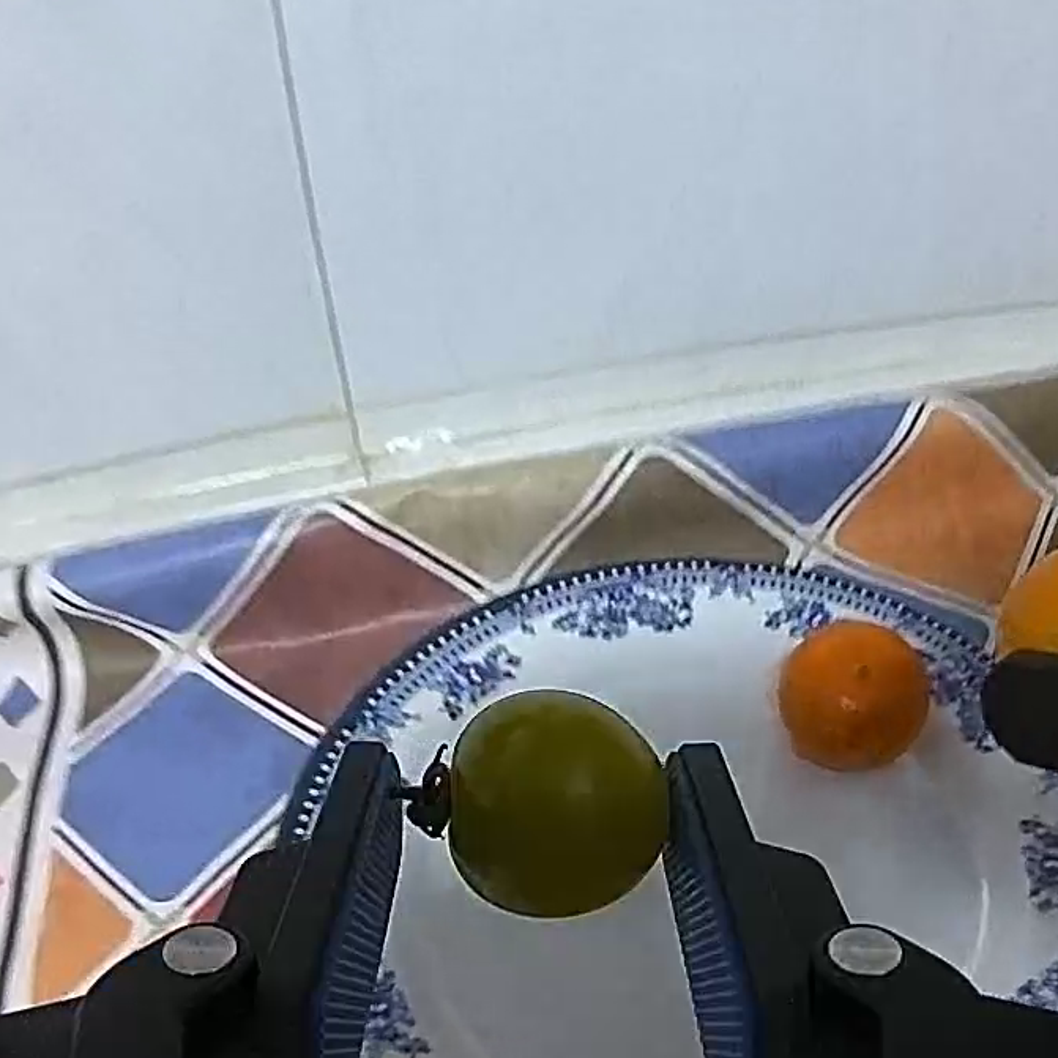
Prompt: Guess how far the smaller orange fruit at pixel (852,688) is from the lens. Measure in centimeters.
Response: 24.2

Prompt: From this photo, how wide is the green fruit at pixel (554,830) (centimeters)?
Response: 2.4

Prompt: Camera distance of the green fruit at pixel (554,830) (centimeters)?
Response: 10.1

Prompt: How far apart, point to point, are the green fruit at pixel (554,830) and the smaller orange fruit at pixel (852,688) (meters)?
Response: 0.164

